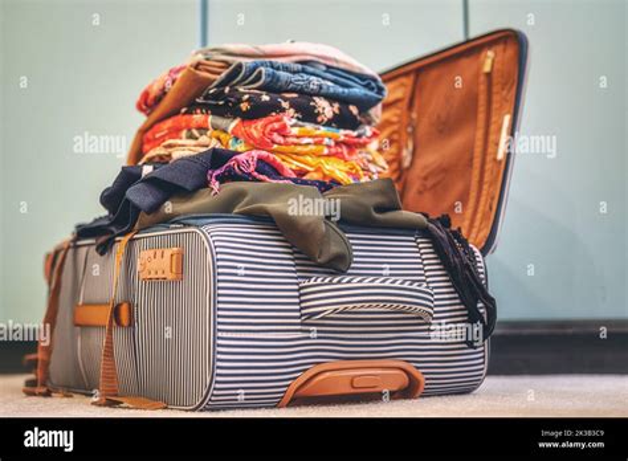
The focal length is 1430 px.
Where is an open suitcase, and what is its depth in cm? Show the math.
Pixel: (297, 305)
Edges: (31, 392), (512, 162)
Size in pixels = sqrt((512 - 31)^2 + (392 - 162)^2) = 533 px
True size: about 73.9 cm
Distance = focal length * true size / size in pixels = 1430 * 73.9 / 533 = 198.3 cm
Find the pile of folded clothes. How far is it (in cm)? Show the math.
Pixel: (247, 130)
Edges: (77, 228), (382, 85)
Size in pixels = sqrt((382 - 77)^2 + (228 - 85)^2) = 337 px
True size: about 50.2 cm
Distance = focal length * true size / size in pixels = 1430 * 50.2 / 337 = 213.0 cm
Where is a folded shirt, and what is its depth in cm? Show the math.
Pixel: (297, 219)
Edges: (143, 213), (424, 219)
Size in pixels = sqrt((424 - 143)^2 + (219 - 213)^2) = 281 px
True size: about 37.9 cm
Distance = focal length * true size / size in pixels = 1430 * 37.9 / 281 = 192.9 cm
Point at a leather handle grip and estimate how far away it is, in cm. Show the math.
Pixel: (357, 380)
Edges: (288, 387), (423, 376)
Size in pixels = sqrt((423 - 288)^2 + (387 - 376)^2) = 135 px
True size: about 18.7 cm
Distance = focal length * true size / size in pixels = 1430 * 18.7 / 135 = 198.1 cm
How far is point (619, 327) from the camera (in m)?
2.561
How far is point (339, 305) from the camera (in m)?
1.896
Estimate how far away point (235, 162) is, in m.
2.008
